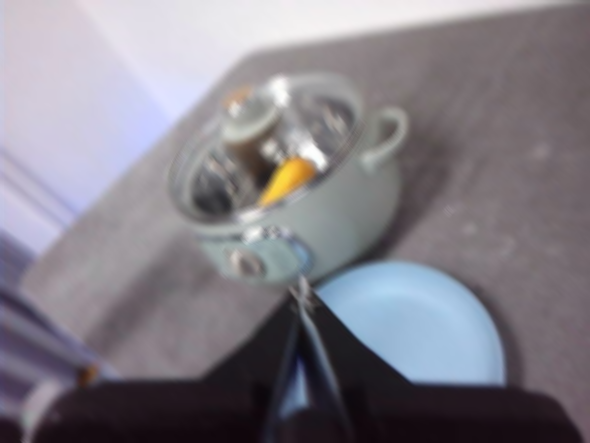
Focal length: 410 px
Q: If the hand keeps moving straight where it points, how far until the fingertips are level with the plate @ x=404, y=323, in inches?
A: 8.2 inches
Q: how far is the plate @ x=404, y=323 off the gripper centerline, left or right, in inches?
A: right: 3.7 inches
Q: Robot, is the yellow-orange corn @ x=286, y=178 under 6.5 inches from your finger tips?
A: no
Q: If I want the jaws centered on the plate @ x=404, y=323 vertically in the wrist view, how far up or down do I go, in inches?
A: down: 6.1 inches
